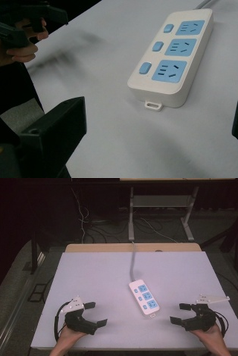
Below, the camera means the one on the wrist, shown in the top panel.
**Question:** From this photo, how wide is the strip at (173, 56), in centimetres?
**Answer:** About 7.4 centimetres

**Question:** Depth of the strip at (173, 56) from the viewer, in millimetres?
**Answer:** About 205 millimetres

